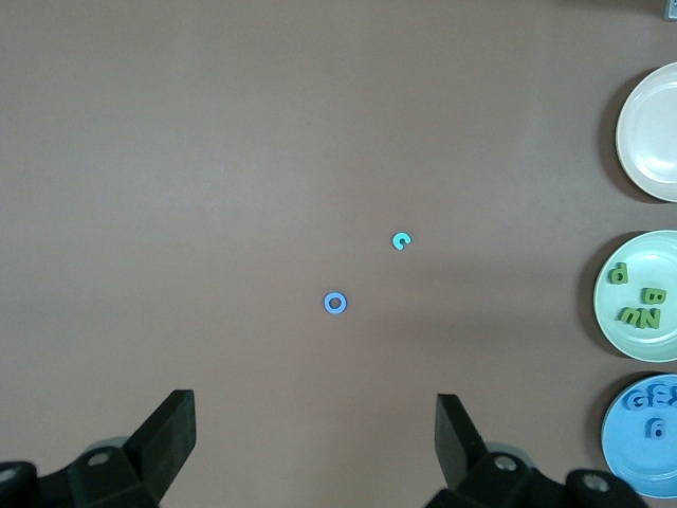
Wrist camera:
Input: How far off is pixel 24,294 from whoever took this picture? Answer in a sentence.
Output: Pixel 24,294 sits about 0.624m away.
Input: Could you estimate how far pixel 544,424 is from the camera? Answer in a sentence.
Output: That's 0.643m.
Input: Is pixel 329,252 nearer than 1m to the camera or not? Yes or no?
Output: Yes.
